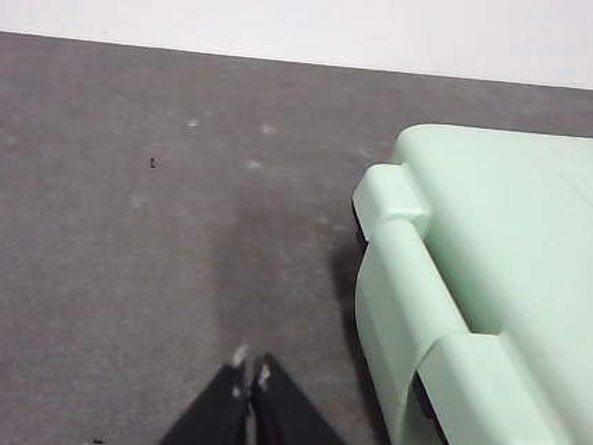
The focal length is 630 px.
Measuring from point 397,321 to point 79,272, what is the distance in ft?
0.58

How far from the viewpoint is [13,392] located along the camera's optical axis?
259 millimetres

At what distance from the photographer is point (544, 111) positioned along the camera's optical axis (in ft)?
2.26

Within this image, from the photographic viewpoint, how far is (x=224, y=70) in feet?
2.14

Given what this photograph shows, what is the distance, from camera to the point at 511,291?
228 millimetres

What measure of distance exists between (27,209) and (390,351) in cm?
24.2

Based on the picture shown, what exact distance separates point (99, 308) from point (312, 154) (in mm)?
247

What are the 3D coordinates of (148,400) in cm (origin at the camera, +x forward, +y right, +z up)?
(26.8, -6.3, -7.6)

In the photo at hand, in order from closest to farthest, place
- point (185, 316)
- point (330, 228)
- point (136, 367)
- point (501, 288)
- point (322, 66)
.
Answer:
point (501, 288), point (136, 367), point (185, 316), point (330, 228), point (322, 66)

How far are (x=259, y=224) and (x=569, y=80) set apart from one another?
53.3 centimetres

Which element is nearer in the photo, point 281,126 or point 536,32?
point 281,126

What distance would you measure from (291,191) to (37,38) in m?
0.38

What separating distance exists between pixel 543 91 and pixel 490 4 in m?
0.12

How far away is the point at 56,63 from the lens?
596mm

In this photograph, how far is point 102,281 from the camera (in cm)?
32.9

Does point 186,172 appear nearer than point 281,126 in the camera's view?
Yes

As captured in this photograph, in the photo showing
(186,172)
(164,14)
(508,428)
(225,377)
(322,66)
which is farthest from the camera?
(322,66)

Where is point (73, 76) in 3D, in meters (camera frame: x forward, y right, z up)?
(0.577, -0.206, 0.136)

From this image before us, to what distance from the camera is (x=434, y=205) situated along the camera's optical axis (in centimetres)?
28.4

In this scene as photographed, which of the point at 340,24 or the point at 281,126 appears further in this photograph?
the point at 340,24

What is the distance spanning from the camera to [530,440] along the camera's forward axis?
0.18 meters

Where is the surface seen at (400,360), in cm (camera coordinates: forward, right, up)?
(24.1, 3.9, -5.1)

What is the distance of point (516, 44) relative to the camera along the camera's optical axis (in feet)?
2.43
